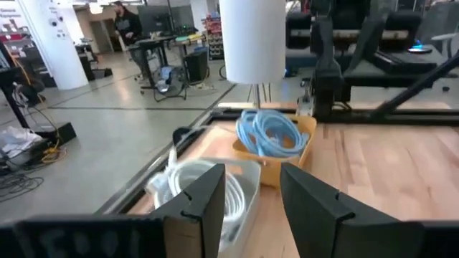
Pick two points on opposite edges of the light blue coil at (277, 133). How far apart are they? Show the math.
Real span ≈ 17.5 cm
Endpoints: (236, 130), (309, 136)
Apparent span = √((309 − 236)² + (136 − 130)²) = 73 px
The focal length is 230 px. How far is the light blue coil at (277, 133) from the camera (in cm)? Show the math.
Distance from the camera = focal length × real span ÷ apparent span = 230 × 17.5 ÷ 73 = 55.1 cm
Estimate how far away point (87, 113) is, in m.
4.16
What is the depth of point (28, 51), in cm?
443.8
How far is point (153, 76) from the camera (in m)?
4.58
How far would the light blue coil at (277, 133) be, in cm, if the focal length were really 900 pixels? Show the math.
Distance from the camera = focal length × real span ÷ apparent span = 900 × 17.5 ÷ 73 = 215.8 cm
